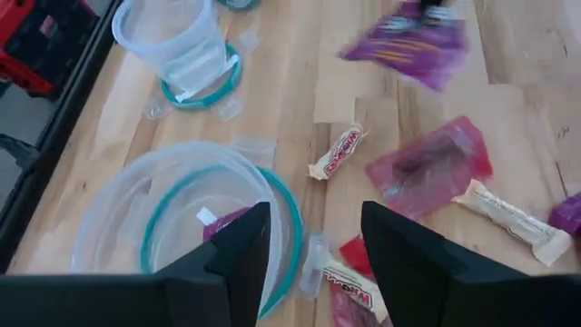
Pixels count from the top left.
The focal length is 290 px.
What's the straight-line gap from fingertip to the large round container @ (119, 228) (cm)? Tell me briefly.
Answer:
The distance separating the large round container @ (119, 228) from the fingertips is 29.5cm.
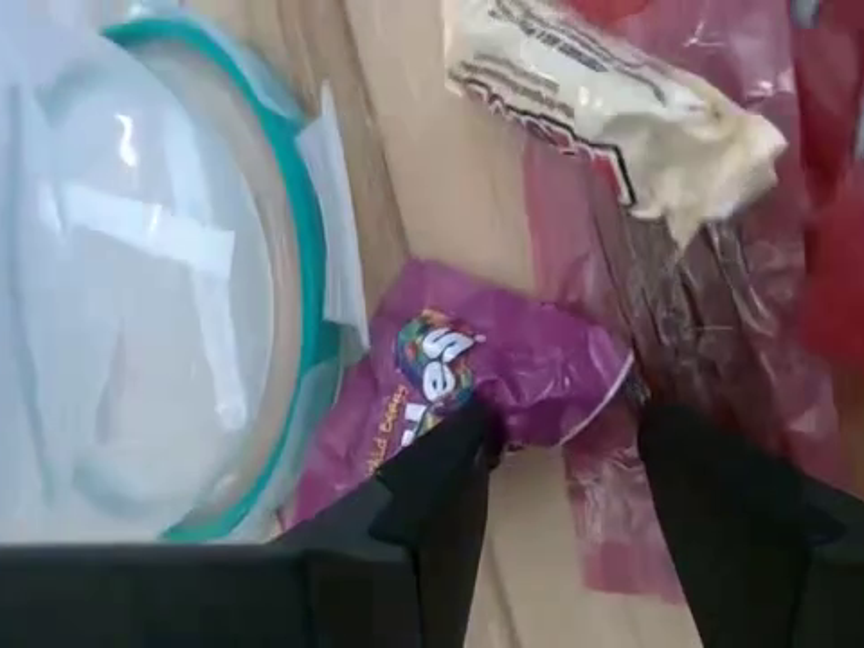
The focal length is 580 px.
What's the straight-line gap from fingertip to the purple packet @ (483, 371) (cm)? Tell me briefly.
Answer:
The distance separating the purple packet @ (483, 371) from the fingertips is 2.4cm.
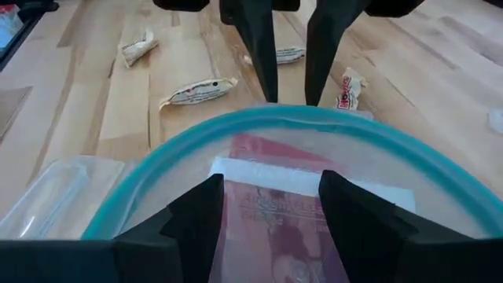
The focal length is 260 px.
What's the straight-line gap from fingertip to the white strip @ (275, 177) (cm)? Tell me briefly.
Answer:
The distance separating the white strip @ (275, 177) from the fingertips is 1.5cm.
